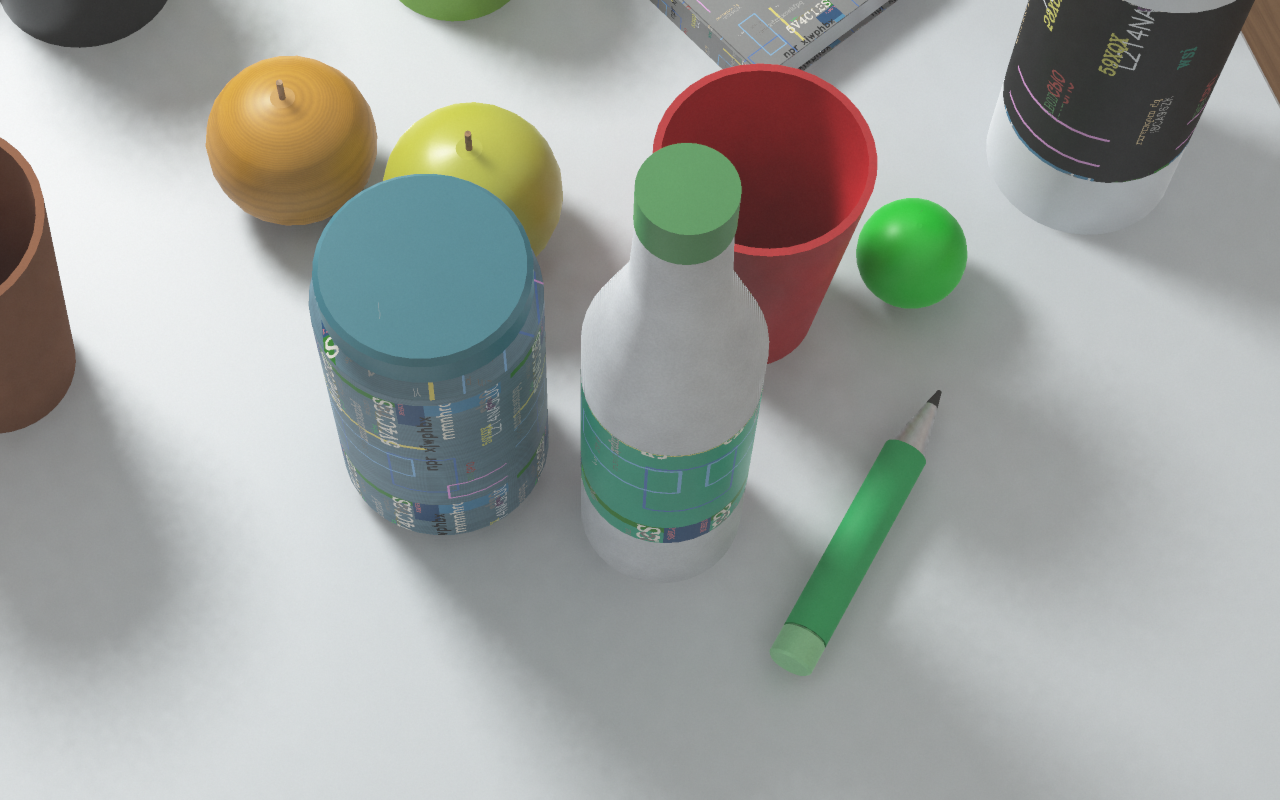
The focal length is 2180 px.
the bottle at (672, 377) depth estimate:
66.6 centimeters
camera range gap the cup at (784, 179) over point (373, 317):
13.2 centimeters
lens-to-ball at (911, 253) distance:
82.2 centimeters
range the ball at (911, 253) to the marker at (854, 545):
11.4 centimeters
